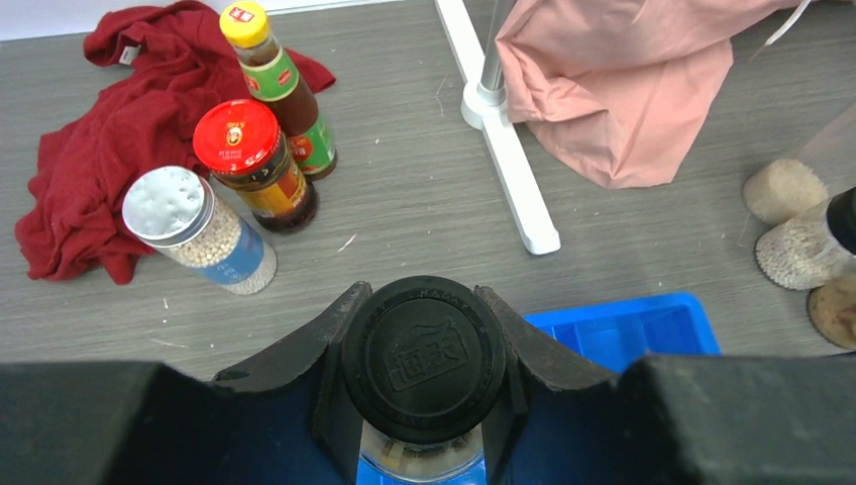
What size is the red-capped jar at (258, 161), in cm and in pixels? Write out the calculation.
Real size ≈ 13.5 cm
Opposite edges: (212, 109), (310, 220)
Size in pixels = √((310 − 212)² + (220 − 109)²) = 148 px
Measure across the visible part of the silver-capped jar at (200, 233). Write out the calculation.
Real size ≈ 5.9 cm
Opposite edges: (180, 264), (222, 201)
Size in pixels = √((222 − 180)² + (264 − 201)²) = 76 px
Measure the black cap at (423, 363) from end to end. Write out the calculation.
Real size ≈ 3.5 cm
Opposite edges: (423, 276), (423, 444)
Size in pixels = 444 − 276 = 168 px
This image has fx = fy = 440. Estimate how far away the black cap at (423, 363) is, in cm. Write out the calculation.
Distance = focal length × real size ÷ size in pixels = 440 × 3.5 ÷ 168 = 9.2 cm
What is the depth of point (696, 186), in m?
0.46
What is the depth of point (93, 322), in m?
0.42
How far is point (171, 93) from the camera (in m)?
0.45
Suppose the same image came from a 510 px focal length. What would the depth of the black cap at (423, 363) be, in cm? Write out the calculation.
Distance = focal length × real size ÷ size in pixels = 510 × 3.5 ÷ 168 = 10.6 cm
